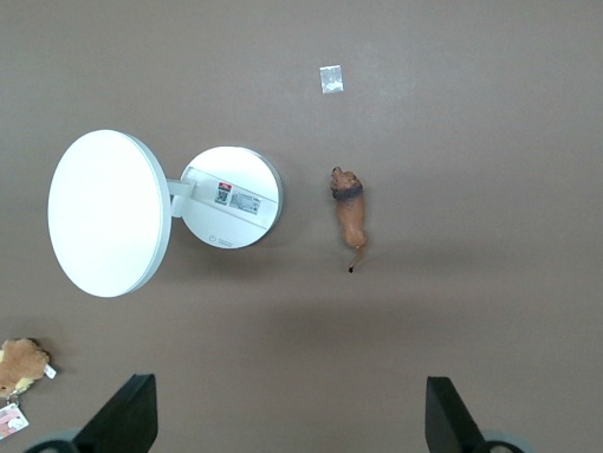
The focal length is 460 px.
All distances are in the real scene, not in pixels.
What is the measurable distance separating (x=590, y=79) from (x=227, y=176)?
16.78 inches

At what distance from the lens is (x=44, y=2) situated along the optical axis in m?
0.548

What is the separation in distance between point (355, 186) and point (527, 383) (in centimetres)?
33.6

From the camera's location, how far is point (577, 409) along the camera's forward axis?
555mm

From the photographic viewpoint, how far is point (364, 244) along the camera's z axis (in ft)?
1.812

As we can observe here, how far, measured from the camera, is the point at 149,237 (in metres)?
0.303

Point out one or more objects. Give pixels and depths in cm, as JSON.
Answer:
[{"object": "brown tagged plush", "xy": [14, 366], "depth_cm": 58.8}]

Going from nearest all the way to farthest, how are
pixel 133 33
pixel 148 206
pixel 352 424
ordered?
1. pixel 148 206
2. pixel 133 33
3. pixel 352 424

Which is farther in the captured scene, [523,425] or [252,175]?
[523,425]

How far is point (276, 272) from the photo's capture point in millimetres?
570

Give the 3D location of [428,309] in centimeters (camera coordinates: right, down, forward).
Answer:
(15.6, 10.1, 55.6)

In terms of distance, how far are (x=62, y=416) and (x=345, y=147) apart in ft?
1.703

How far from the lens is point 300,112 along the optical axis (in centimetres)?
53.6

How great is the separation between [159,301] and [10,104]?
0.995 ft

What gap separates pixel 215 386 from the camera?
601 mm

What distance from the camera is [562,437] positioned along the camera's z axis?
56.3 centimetres

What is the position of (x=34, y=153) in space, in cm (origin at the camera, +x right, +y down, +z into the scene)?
(-33.1, -9.1, 57.8)

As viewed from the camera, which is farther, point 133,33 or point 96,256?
point 133,33
